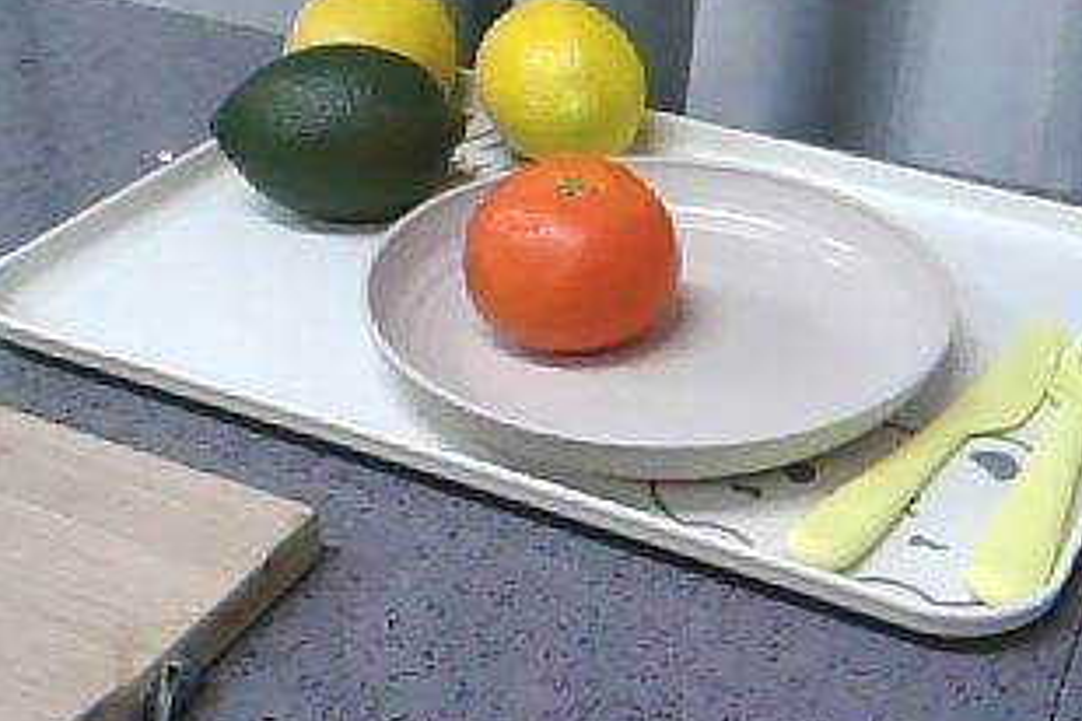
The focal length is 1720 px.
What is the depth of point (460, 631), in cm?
46.6
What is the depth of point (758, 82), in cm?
75.3
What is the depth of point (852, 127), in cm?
77.1
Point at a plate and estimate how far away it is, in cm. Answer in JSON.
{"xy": [810, 320], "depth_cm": 61.2}
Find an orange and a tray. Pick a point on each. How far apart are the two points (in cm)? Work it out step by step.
Orange: pixel (569, 246), depth: about 54.8 cm
Tray: pixel (180, 285), depth: about 61.3 cm
Gap in the image plane: about 14.1 cm
Depth gap = 61.3 - 54.8 = 6.5 cm
Distance = sqrt(gap in the image plane^2 + depth gap^2) = sqrt(14.1^2 + 6.5^2) = 15.5 cm
